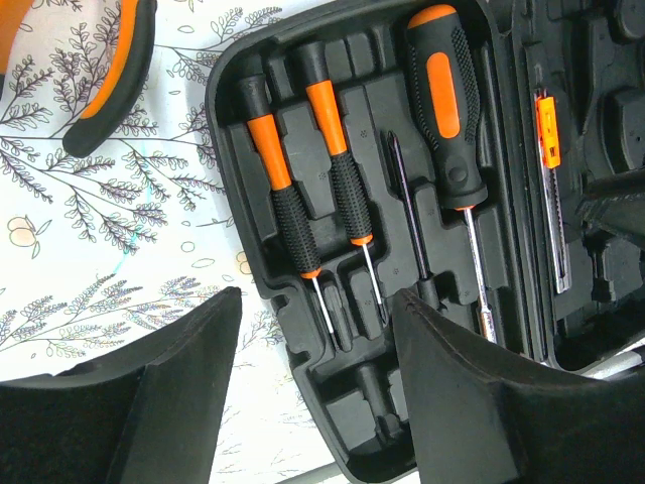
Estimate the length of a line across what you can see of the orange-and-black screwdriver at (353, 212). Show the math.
True size ~ 13.8 cm
Edge pixels: (307, 44), (383, 319)
Size in the image = sqrt((383 - 307)**2 + (319 - 44)**2) = 285 px
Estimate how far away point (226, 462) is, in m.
0.231
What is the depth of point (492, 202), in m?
0.213
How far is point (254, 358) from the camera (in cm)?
22.0
